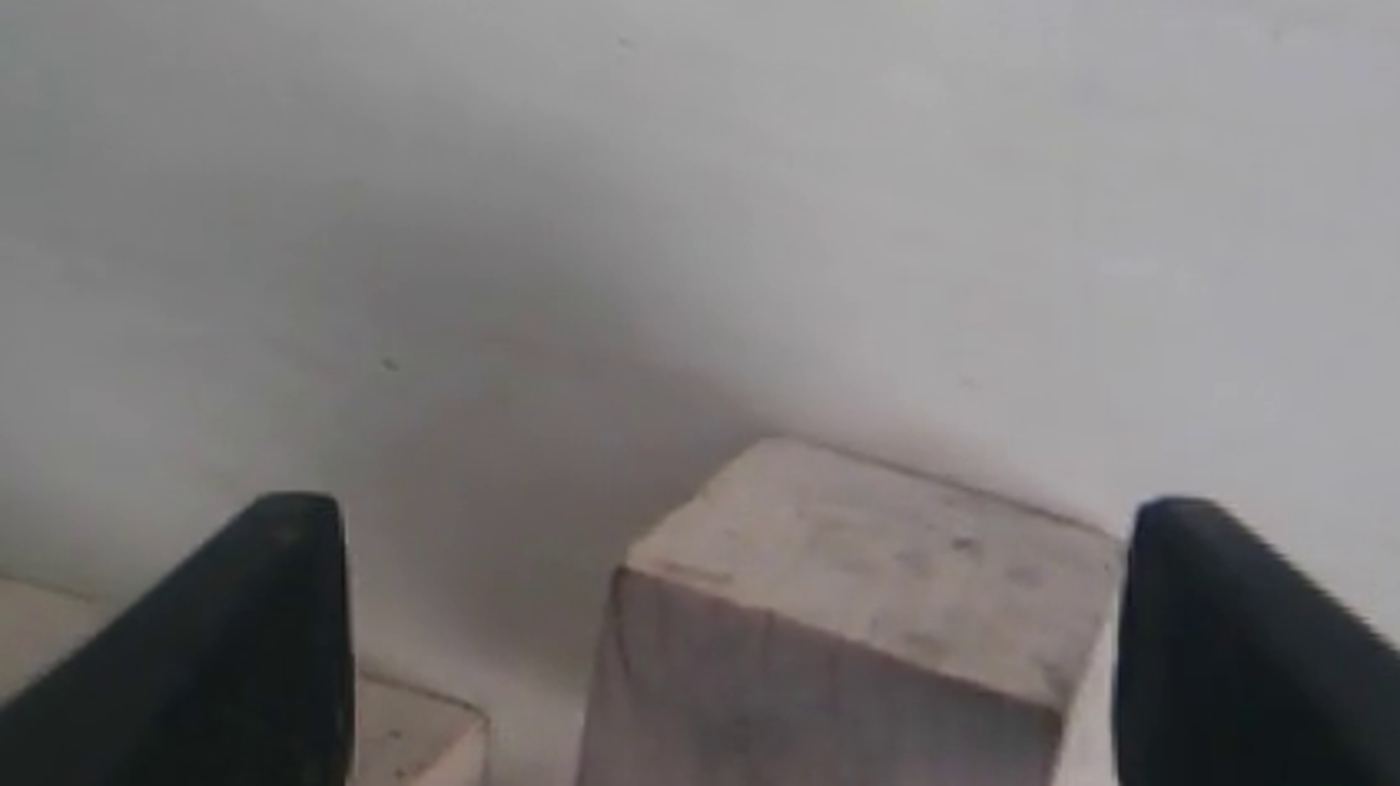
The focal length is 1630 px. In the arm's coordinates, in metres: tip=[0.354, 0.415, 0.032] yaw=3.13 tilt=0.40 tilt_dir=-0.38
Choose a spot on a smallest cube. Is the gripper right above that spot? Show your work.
Smallest cube: at (834, 754)
Spot straight below the gripper: (889, 387)
Error right in the picture ≈ 0.006 m (measured parallel to the ground, though from here the point appears left of the landing spot)
Error up in the picture ≈ -0.016 m
Picture right, in the arm's axes = (cos(yaw), sin(yaw)) = (cos(3.13), sin(3.13)) = (-1.000, 0.012)
Picture up, in the arm's axes = (-sin(yaw), cos(yaw)) = (-0.012, -1.000)
Move = error right * picture right + error up * picture up = 0.006 * (-1.000, 0.012) + (-0.016) * (-0.012, -1.000) = (-0.006, 0.016) m
Target = tip + move = (0.354, 0.415) + (-0.006, 0.016) = (0.348, 0.431) m
Distance to move = sqrt((-0.006)^2 + 0.016^2) = 0.017 m
Lined up (within 0.02 m)? 0.017 < 0.02, so yes
